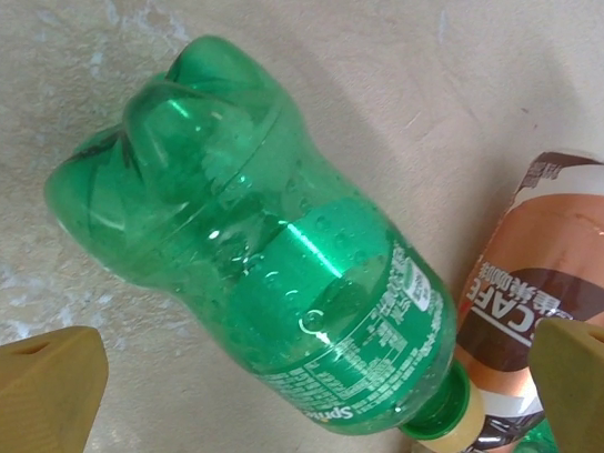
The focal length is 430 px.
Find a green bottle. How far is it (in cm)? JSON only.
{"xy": [260, 275], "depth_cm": 9.7}
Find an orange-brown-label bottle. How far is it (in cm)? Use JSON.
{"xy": [559, 275], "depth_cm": 15.9}
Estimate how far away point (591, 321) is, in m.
0.16
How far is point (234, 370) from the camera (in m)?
0.16
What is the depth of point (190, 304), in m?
0.11
